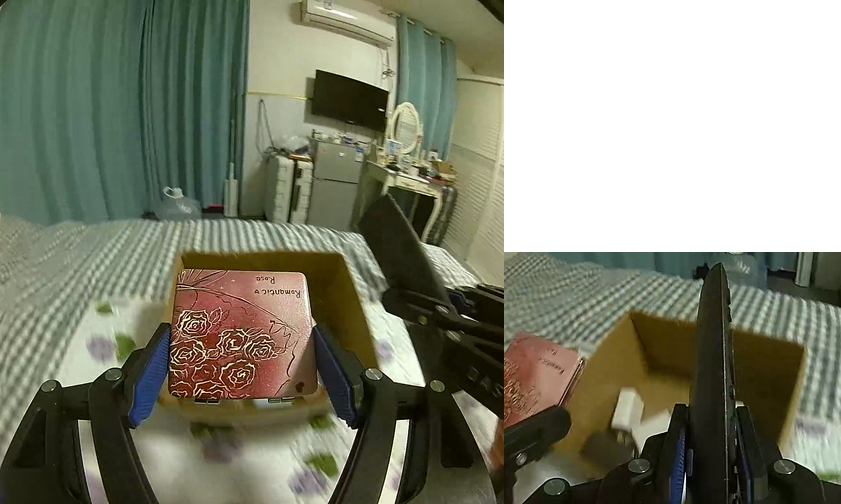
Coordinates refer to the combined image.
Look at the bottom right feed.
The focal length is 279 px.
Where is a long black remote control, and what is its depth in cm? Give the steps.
Location: (713, 399)
Endpoints: (686, 443), (737, 443)
Size in the image = 737 - 686 = 51 px
Real size: about 1.9 cm
Distance from the camera = focal length * real size / size in the image = 279 * 1.9 / 51 = 10.4 cm
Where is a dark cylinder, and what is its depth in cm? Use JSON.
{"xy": [607, 446], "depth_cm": 29.1}
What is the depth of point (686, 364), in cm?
37.2
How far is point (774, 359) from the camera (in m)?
0.299
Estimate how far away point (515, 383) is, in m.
0.133
